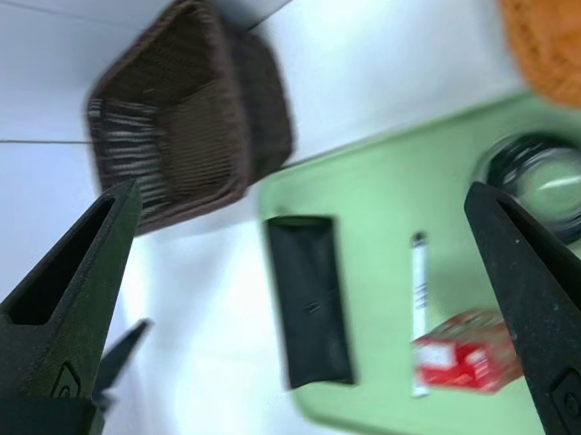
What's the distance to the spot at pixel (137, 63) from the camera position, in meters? 0.467 meters
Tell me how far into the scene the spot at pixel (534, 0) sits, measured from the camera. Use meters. 0.222 meters
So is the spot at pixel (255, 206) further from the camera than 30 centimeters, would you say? yes
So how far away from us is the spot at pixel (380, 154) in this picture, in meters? 0.378 meters
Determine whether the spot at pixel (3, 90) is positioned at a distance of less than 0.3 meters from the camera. no
